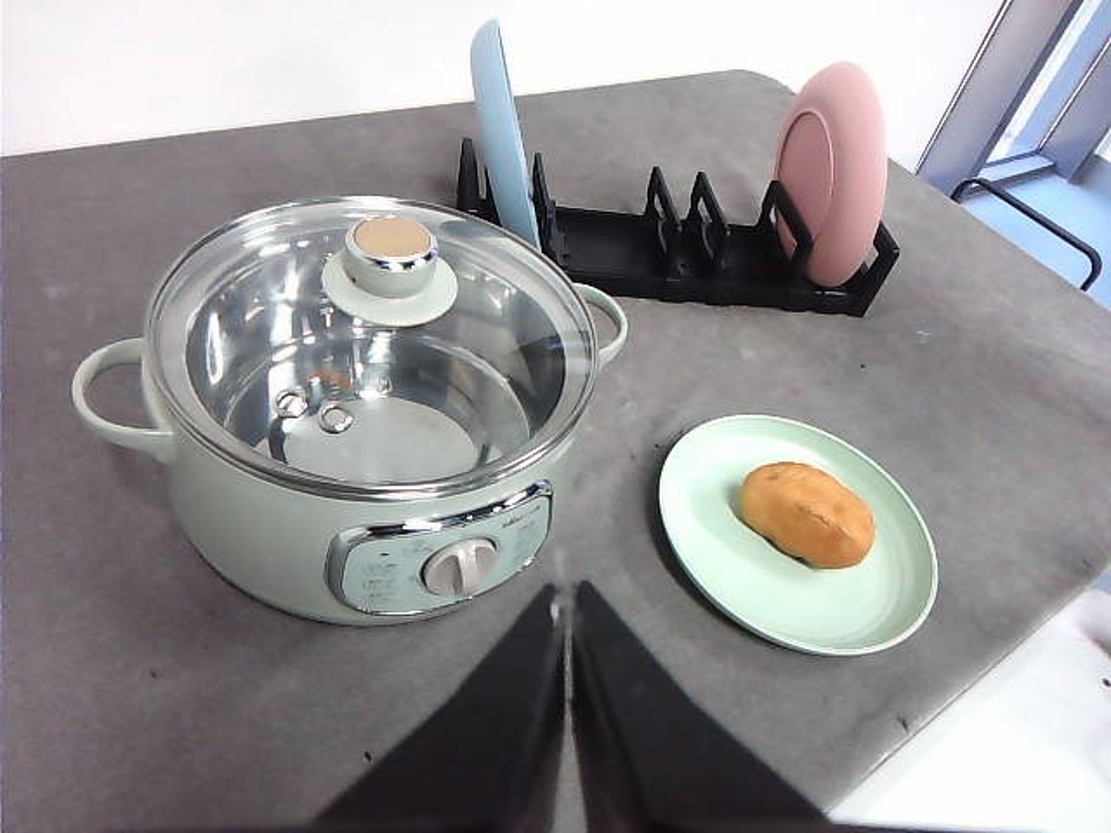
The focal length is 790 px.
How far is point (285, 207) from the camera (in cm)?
48.9
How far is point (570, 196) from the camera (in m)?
0.850
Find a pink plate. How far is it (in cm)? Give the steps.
Location: (830, 170)
Opposite edges: (821, 284), (841, 63)
Size in pixels = sqrt((841 - 821)^2 + (284 - 63)^2) = 222 px
Physical size: about 19.1 cm
Distance = focal length * physical size / size in pixels = 790 * 19.1 / 222 = 68.0 cm
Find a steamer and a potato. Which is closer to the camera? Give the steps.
Steamer: at (243, 521), depth: about 38.8 cm
Potato: at (808, 514), depth: about 53.3 cm
Comparison: 38.8 < 53.3
Answer: steamer
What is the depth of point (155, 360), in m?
0.393
